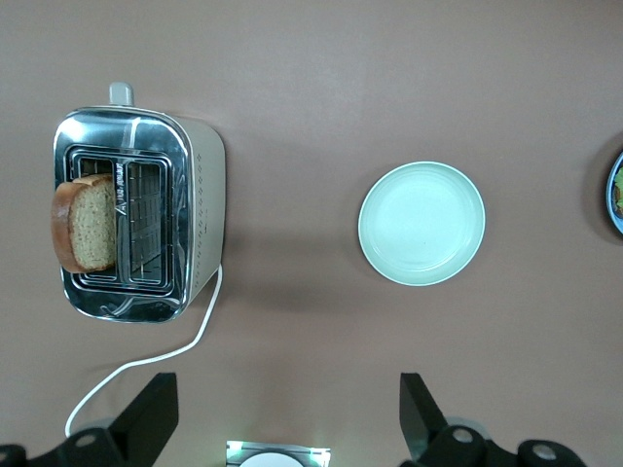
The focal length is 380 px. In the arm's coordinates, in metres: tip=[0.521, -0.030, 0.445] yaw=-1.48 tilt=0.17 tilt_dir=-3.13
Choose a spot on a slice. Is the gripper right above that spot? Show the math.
Slice: at (83, 204)
Where the gripper would land: (311, 204)
Offset right in the picture ≈ -0.235 m
Offset up in the picture ≈ 0.040 m
Picture right, in the arm's axes = (cos(yaw), sin(yaw)) = (cos(-1.48), sin(-1.48)) = (0.091, -0.996)
Picture up, in the arm's axes = (-sin(yaw), cos(yaw)) = (0.996, 0.091)
Move = offset right × picture right + offset up × picture up = -0.235 × (0.091, -0.996) + 0.040 × (0.996, 0.091) = (0.018, 0.238) m
Goal = tip + move = (0.521, -0.030) + (0.018, 0.238) = (0.539, 0.208) m
Length of the move = √(0.018² + 0.238²) = 0.239 m
Lined up (within 0.02 m)? 0.239 ≥ 0.02, so no
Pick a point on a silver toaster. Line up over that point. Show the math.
Silver toaster: at (165, 160)
Where the gripper would land: (311, 204)
Offset right in the picture ≈ -0.153 m
Offset up in the picture ≈ 0.083 m
Picture right, in the arm's axes = (cos(yaw), sin(yaw)) = (cos(-1.48), sin(-1.48)) = (0.091, -0.996)
Picture up, in the arm's axes = (-sin(yaw), cos(yaw)) = (0.996, 0.091)
Move = offset right × picture right + offset up × picture up = -0.153 × (0.091, -0.996) + 0.083 × (0.996, 0.091) = (0.069, 0.160) m
Goal = tip + move = (0.521, -0.030) + (0.069, 0.160) = (0.590, 0.130) m
Length of the move = √(0.069² + 0.160²) = 0.174 m
Lined up already (within 0.02 m)? 0.174 ≥ 0.02, so no
